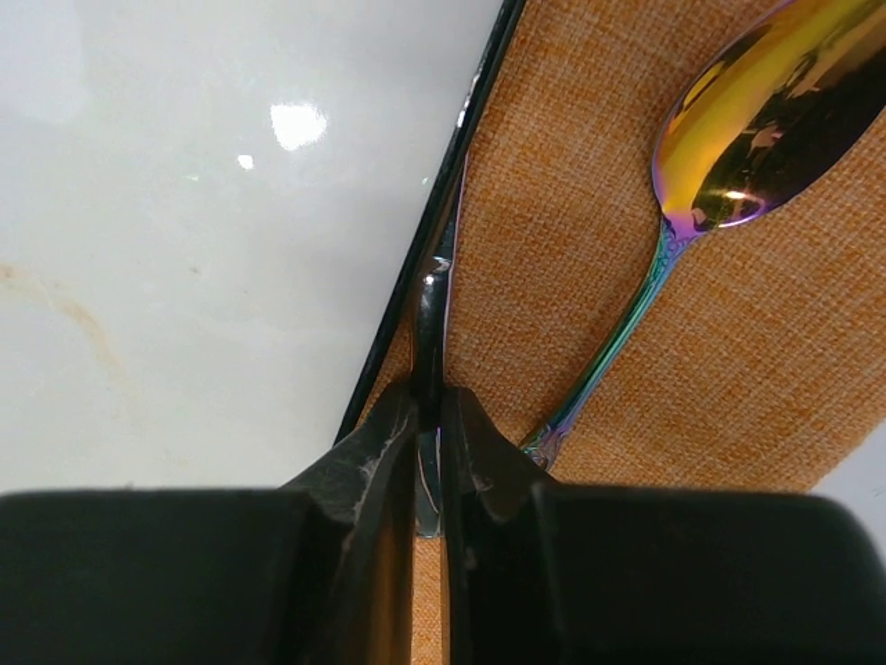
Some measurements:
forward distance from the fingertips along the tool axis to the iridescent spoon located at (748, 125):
1.0 cm
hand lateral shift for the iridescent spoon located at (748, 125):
right: 5.9 cm
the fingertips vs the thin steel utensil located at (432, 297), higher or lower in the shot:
lower
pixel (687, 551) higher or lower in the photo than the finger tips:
lower
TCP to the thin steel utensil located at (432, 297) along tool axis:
0.6 cm
